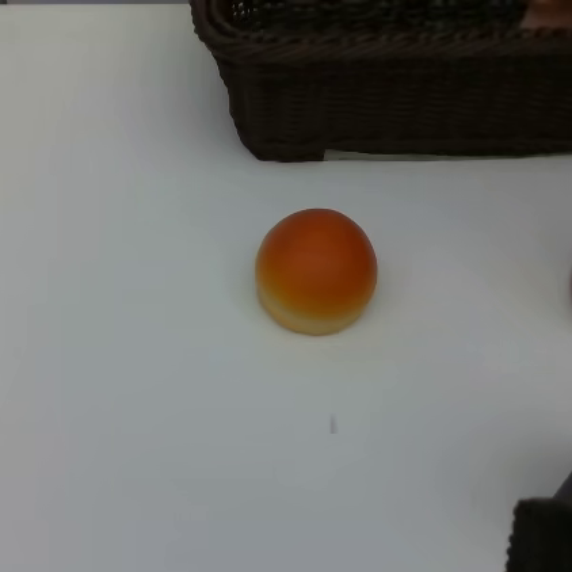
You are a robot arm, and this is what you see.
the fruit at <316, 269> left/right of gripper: right
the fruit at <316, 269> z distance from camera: 42.3 centimetres
